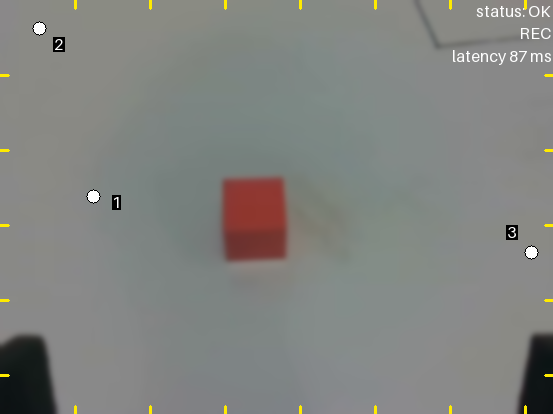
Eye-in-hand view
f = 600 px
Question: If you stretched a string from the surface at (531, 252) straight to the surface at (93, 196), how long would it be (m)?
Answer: 0.298 m.

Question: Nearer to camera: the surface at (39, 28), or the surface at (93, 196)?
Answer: The surface at (93, 196).

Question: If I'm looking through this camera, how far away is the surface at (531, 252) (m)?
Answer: 0.401 m.

